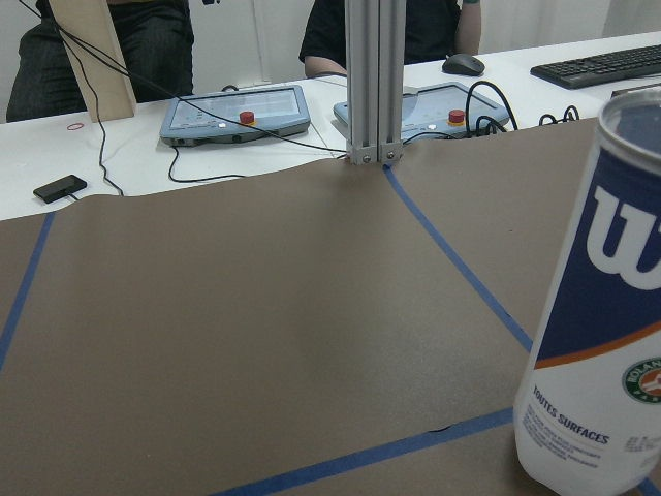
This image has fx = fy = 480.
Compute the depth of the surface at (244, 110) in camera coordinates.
About 1004mm.
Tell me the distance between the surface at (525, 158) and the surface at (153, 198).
About 464mm.
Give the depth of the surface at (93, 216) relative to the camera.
About 553mm.
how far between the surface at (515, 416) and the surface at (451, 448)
About 47mm.
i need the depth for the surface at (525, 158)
About 608mm.
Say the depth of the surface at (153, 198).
About 577mm.
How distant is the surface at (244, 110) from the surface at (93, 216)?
About 526mm.
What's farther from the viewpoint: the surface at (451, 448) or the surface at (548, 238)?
The surface at (548, 238).
